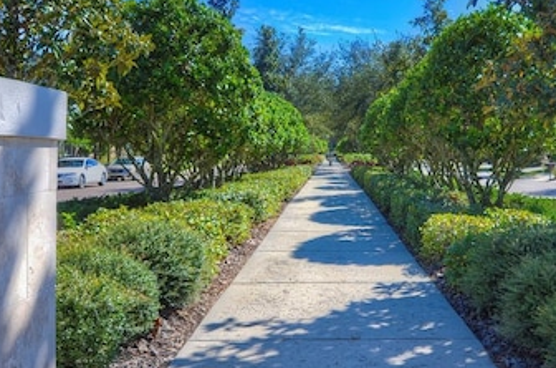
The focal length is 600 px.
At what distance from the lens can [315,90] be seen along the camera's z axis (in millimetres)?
48274

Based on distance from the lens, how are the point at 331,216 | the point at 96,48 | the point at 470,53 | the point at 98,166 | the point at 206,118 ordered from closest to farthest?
1. the point at 96,48
2. the point at 470,53
3. the point at 206,118
4. the point at 331,216
5. the point at 98,166

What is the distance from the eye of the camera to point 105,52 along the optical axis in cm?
705

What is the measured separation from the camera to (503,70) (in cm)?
571

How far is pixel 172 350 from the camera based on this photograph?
4901 millimetres

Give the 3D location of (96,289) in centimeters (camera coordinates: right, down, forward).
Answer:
(-117, 68, 409)

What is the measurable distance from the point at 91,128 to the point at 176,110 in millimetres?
1588

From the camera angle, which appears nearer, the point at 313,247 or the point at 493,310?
the point at 493,310

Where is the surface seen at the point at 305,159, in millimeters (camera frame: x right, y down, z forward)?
(2210, -1904, 47404)

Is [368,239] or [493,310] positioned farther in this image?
[368,239]

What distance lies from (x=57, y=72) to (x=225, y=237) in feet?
10.5

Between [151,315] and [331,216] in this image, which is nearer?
[151,315]

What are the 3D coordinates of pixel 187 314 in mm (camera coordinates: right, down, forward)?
(-833, 1216, 5802)

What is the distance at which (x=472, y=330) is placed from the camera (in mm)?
5144

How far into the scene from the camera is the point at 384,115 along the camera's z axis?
665 inches

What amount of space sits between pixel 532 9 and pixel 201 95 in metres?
6.59

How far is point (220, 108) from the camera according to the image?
1113 cm

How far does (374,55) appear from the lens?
35.8m

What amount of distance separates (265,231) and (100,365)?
778cm

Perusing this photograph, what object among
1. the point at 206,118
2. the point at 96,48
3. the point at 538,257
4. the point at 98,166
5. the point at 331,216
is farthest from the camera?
the point at 98,166

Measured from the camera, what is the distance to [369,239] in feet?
34.0

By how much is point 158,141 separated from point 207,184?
5846 millimetres

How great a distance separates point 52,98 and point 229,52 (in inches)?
319
